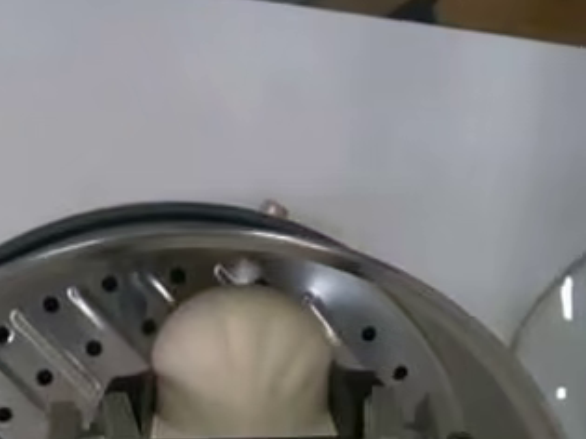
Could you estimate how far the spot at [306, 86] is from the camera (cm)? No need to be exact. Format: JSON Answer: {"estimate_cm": 41}
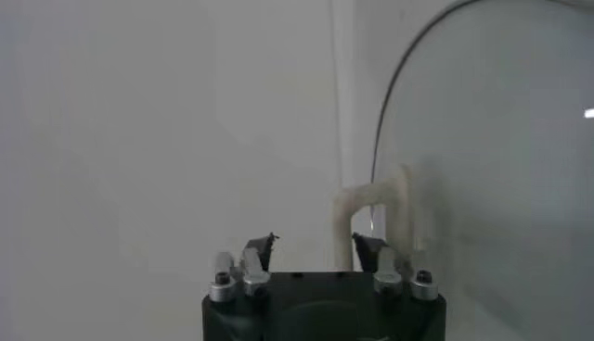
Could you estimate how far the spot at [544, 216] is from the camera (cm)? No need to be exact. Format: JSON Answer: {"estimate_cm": 12}
